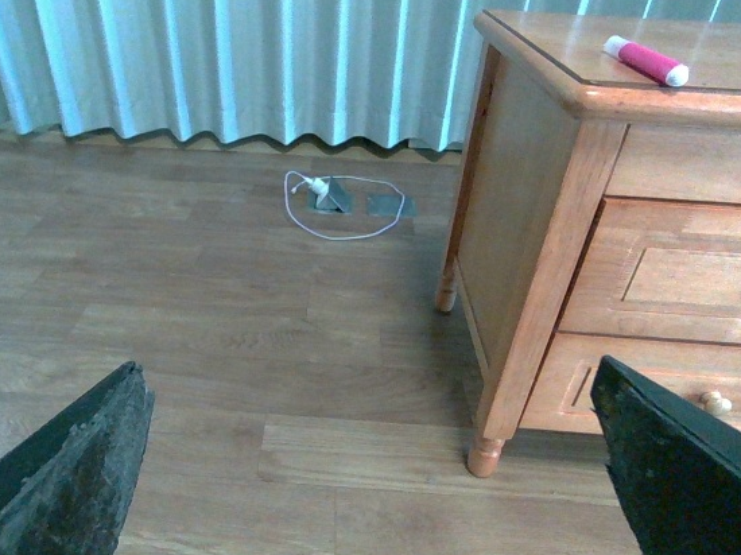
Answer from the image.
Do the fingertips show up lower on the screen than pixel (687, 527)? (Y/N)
N
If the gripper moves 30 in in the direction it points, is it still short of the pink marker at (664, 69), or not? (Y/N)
N
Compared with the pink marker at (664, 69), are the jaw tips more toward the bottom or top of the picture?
bottom
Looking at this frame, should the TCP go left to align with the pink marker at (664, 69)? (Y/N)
N
